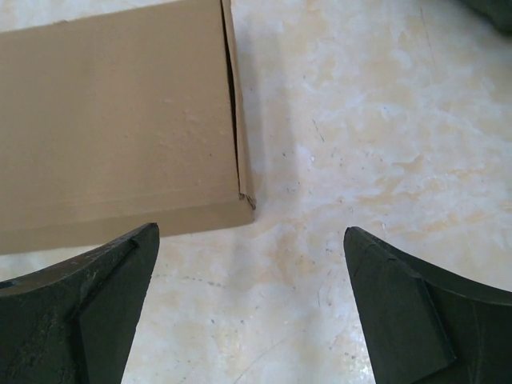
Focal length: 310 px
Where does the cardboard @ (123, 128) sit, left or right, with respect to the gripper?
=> I'd say left.
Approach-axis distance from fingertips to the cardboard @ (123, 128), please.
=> 113 mm along the approach axis.
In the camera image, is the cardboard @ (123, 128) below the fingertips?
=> No.
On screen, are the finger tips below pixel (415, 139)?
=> Yes.
